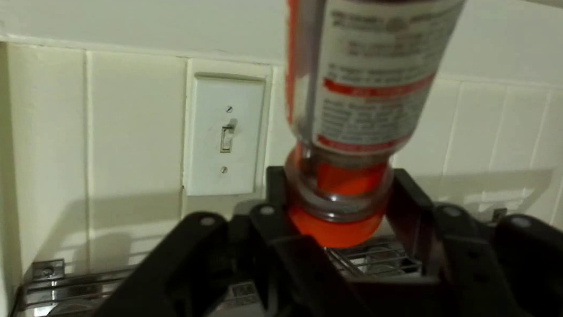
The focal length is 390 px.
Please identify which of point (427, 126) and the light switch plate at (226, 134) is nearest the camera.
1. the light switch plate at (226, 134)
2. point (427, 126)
1.
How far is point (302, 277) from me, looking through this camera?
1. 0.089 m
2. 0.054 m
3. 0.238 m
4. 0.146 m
1.
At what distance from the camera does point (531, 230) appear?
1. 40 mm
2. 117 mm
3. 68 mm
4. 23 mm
2.
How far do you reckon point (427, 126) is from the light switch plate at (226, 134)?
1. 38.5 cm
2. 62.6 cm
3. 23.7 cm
3.
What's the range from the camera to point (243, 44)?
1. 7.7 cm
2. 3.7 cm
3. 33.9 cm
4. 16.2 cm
3.
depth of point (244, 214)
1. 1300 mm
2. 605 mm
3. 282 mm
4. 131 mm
4.
